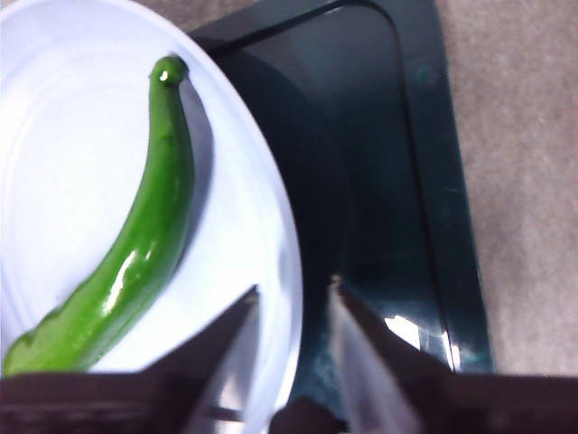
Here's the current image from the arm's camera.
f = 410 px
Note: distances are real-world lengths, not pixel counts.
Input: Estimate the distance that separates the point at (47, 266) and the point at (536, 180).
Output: 210 millimeters
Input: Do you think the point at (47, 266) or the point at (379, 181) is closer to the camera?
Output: the point at (379, 181)
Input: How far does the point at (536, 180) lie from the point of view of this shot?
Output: 117 millimeters
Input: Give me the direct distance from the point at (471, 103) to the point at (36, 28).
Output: 159 millimeters
